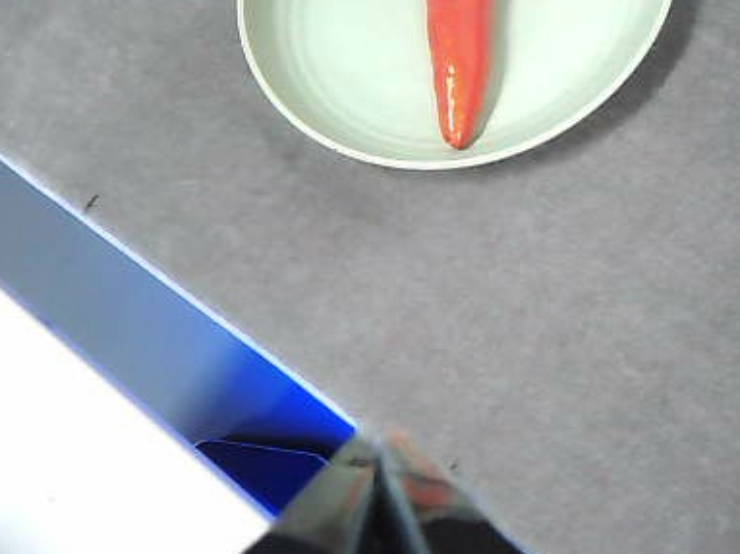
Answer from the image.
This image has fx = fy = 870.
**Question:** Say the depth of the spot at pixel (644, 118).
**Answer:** Approximately 37.6 cm.

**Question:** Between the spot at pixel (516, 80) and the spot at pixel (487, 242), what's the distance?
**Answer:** Approximately 7.7 cm.

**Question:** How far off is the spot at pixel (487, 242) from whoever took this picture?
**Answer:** Approximately 37.6 cm.

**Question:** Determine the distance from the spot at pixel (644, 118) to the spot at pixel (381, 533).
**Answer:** Approximately 30.4 cm.

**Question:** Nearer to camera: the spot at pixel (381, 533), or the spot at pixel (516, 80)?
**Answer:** The spot at pixel (381, 533).

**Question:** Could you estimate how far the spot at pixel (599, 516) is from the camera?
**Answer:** Approximately 33.1 cm.

